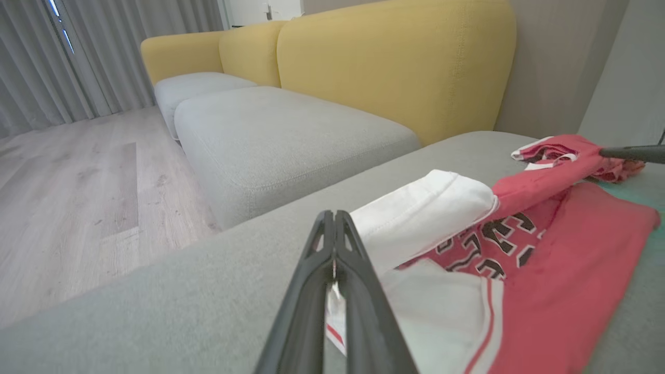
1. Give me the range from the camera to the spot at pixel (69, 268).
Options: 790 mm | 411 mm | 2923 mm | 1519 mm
790 mm
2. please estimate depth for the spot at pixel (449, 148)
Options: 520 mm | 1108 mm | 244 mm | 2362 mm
520 mm
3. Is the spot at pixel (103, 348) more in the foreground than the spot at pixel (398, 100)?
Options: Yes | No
Yes
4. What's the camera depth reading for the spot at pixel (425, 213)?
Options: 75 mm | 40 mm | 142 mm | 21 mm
142 mm
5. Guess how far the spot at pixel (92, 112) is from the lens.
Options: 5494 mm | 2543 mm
2543 mm
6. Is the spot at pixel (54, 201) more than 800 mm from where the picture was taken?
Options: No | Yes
Yes
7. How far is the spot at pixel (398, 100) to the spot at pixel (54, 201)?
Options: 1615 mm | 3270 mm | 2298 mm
1615 mm
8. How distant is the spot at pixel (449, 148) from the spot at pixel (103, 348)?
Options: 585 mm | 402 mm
585 mm
